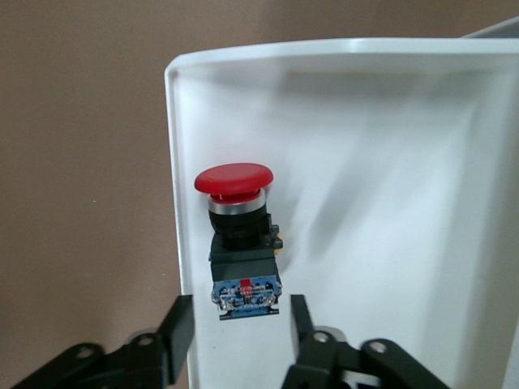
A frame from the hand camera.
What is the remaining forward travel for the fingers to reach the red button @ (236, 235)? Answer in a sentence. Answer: For the fingertips to be even with the red button @ (236, 235), the arm must advance 1.5 cm.
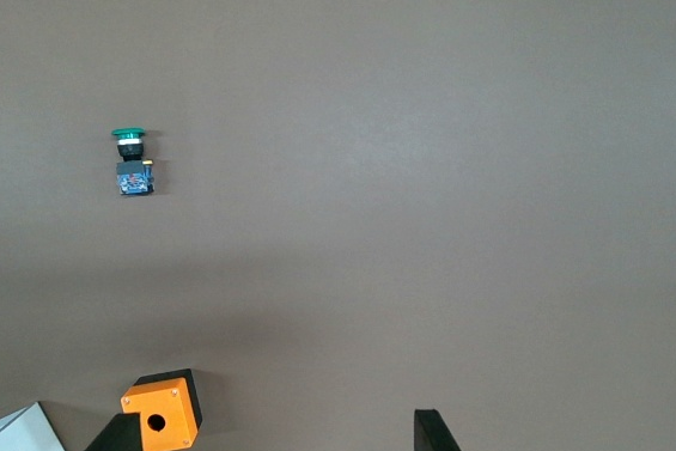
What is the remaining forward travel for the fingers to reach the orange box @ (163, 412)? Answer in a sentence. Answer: For the fingertips to be even with the orange box @ (163, 412), the arm must advance 37.6 cm.
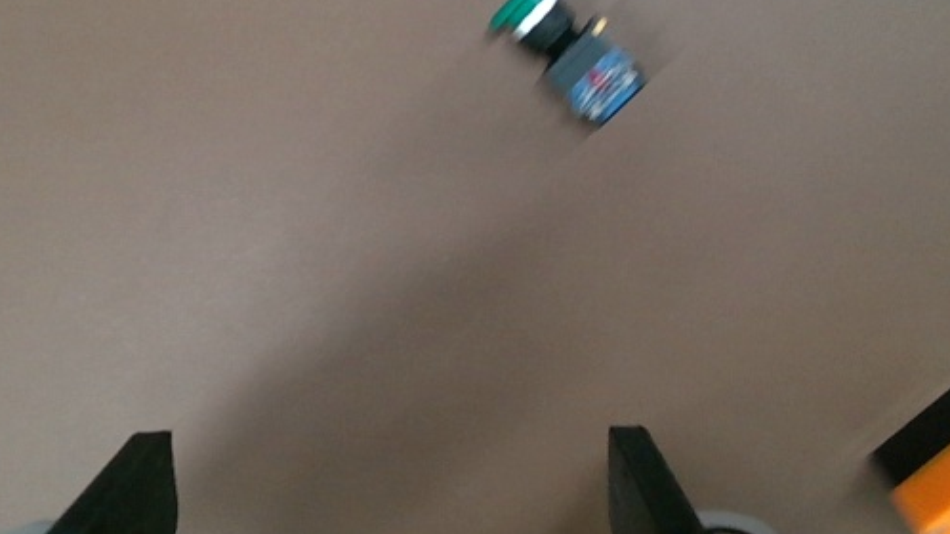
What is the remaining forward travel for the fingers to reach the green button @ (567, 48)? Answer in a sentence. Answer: For the fingertips to be even with the green button @ (567, 48), the arm must advance 21.8 cm.
